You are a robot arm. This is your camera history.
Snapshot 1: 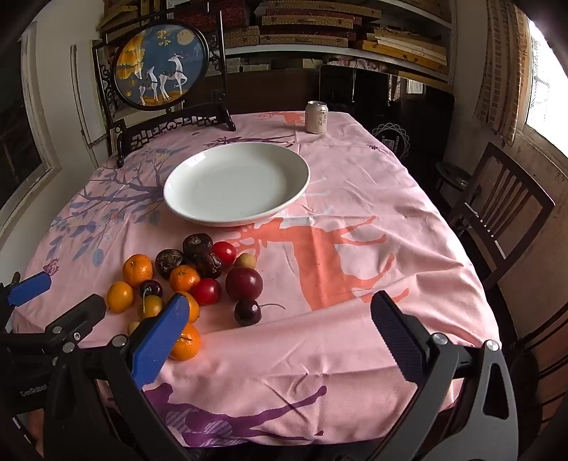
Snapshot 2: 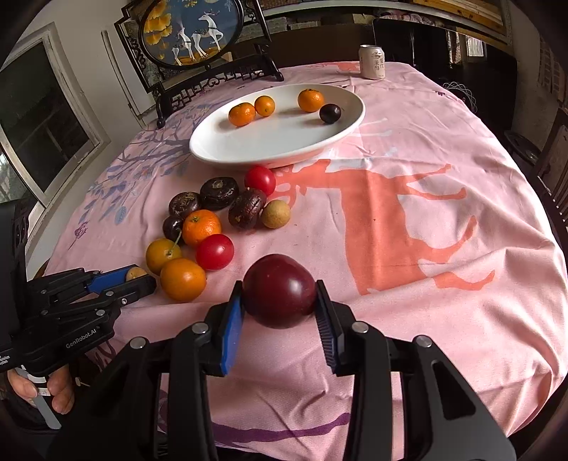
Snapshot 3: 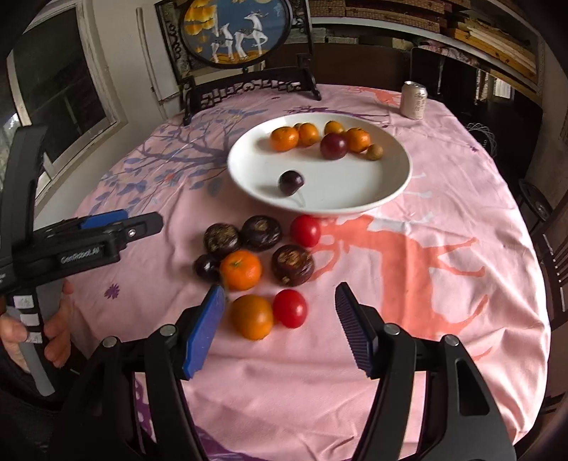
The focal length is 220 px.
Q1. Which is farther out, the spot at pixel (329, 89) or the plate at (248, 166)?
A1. the spot at pixel (329, 89)

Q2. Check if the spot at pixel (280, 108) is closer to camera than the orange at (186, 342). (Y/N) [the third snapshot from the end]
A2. N

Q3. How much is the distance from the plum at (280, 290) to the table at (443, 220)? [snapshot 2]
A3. 158 mm

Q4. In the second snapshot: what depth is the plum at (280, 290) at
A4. 95 mm

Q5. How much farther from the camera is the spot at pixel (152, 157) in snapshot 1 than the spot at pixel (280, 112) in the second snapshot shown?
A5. 182 mm

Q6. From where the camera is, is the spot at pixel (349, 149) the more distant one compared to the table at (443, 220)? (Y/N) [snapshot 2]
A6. Y

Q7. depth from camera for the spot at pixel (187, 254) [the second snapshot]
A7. 196 mm

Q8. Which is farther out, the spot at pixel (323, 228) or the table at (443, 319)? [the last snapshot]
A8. the spot at pixel (323, 228)

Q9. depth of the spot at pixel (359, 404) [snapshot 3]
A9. 117 mm

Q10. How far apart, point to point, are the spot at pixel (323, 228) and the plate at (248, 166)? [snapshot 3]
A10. 145 mm

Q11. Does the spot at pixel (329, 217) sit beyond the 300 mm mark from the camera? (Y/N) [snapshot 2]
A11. N

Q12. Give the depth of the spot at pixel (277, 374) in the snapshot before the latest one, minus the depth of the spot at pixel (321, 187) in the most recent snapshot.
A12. -158 mm

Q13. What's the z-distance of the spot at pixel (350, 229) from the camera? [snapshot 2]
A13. 175 mm

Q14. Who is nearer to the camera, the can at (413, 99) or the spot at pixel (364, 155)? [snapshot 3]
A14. the spot at pixel (364, 155)

